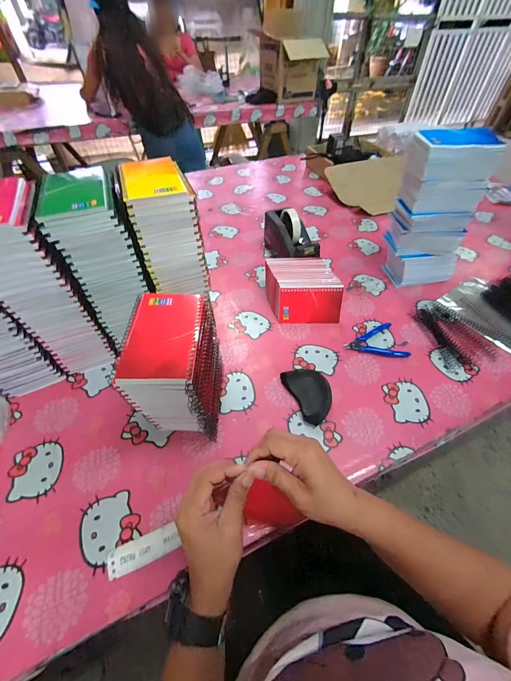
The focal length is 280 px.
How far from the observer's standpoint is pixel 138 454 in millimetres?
440

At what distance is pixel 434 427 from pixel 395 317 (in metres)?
0.249

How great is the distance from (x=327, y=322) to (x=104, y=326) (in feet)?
1.428

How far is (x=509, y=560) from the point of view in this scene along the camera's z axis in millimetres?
1113

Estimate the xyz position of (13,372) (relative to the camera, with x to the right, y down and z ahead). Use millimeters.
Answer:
(-411, 54, 477)

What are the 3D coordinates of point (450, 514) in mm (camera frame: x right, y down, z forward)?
(796, 708, 1143)

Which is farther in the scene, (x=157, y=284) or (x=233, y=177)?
(x=233, y=177)

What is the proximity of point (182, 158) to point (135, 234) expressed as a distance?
166.6cm

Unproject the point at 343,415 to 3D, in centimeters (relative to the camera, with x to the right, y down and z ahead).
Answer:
(15.0, 12.8, 47.9)

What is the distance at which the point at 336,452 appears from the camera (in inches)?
17.55

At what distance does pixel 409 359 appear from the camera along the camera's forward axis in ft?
1.810

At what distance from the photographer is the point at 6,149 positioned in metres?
1.584

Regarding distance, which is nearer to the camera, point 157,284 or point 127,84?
point 157,284

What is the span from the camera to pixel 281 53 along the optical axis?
5.433 ft

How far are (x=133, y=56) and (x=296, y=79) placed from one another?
0.963 metres

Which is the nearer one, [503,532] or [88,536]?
[88,536]

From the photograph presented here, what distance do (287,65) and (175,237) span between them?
2.020 meters

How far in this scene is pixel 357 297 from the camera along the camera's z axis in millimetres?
660

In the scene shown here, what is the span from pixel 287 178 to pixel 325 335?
0.791 metres

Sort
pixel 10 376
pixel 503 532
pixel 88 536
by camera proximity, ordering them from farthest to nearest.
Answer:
1. pixel 503 532
2. pixel 10 376
3. pixel 88 536

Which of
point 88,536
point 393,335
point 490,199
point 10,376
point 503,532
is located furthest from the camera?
point 503,532

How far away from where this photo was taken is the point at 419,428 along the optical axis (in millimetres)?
468

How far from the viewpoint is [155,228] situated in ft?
1.310
